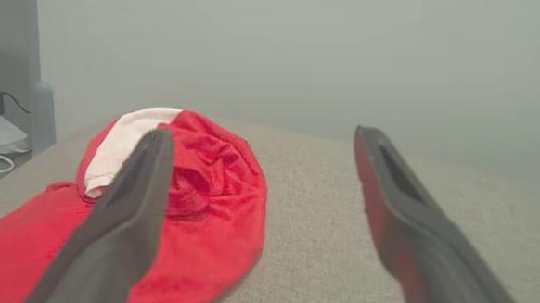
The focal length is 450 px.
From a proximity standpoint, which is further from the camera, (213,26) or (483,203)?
(213,26)

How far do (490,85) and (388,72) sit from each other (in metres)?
0.161

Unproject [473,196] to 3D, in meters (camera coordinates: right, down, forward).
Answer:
(0.193, 0.043, 0.435)

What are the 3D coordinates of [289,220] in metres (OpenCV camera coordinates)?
(0.016, 0.053, 0.362)

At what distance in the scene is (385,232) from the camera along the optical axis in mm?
85

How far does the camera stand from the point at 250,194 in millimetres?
353

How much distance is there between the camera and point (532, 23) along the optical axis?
0.664 metres

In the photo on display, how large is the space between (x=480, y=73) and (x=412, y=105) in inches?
4.53

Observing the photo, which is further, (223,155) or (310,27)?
(310,27)

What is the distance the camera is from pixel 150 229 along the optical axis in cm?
8.6

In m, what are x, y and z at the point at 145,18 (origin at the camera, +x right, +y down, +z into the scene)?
(-0.216, -0.229, 0.773)

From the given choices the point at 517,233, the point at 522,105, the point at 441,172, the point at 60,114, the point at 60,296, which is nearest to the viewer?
the point at 60,296

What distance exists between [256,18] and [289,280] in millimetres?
529

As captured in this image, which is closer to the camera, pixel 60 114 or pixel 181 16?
pixel 181 16

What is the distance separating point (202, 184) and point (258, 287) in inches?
3.09

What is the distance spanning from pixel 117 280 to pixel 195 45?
73.8cm

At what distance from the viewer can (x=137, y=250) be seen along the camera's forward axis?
8.2 cm

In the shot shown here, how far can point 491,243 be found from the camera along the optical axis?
0.365 metres

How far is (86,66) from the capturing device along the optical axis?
32.89 inches

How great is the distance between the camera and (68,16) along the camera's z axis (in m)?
0.797

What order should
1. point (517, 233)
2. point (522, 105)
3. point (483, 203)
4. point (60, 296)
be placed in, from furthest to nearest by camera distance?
1. point (522, 105)
2. point (483, 203)
3. point (517, 233)
4. point (60, 296)

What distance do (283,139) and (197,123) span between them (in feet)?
0.422

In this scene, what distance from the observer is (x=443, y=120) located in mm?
758
